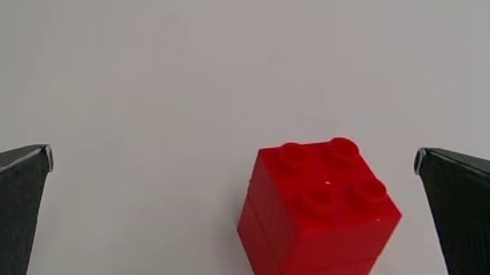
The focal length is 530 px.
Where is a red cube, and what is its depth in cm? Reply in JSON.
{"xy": [321, 219], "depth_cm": 13.9}
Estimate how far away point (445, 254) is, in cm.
9.1
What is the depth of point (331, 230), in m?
0.14
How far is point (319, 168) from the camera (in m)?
0.15
